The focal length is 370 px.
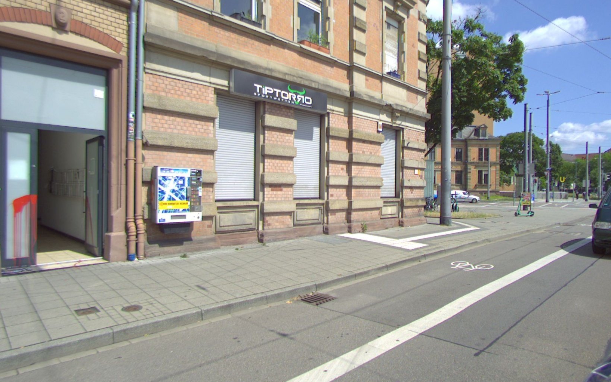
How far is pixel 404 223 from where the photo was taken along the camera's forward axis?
42.5 ft

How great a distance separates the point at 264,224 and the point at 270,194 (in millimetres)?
731

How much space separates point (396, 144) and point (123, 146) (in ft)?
30.3

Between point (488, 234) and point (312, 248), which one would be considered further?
point (488, 234)

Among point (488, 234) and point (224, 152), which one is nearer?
point (224, 152)

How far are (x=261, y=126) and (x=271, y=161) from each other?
2.73 feet

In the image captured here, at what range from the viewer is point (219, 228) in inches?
325

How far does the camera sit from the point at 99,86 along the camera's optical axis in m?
6.67

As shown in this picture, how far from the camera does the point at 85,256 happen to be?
6915 millimetres

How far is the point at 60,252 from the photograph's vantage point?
24.1 feet

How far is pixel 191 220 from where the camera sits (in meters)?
7.27

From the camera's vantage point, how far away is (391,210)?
12.7 metres

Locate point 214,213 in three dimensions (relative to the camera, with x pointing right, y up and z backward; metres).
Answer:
(-1.95, -0.47, -7.94)

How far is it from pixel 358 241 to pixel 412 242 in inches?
56.0

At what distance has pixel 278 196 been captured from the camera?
9270 millimetres

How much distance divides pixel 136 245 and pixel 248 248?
7.41ft

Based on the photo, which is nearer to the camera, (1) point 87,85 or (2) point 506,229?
(1) point 87,85

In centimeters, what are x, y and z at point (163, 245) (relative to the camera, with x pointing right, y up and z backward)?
(-272, -100, -714)

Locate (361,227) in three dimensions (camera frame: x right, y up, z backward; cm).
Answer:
(168, -104, -1116)

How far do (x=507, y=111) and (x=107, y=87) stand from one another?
784 inches

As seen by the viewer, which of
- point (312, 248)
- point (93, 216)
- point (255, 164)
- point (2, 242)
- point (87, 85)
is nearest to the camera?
point (2, 242)

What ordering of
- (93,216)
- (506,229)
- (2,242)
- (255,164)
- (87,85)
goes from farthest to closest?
(506,229) → (255,164) → (93,216) → (87,85) → (2,242)

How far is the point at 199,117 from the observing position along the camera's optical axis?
776 centimetres
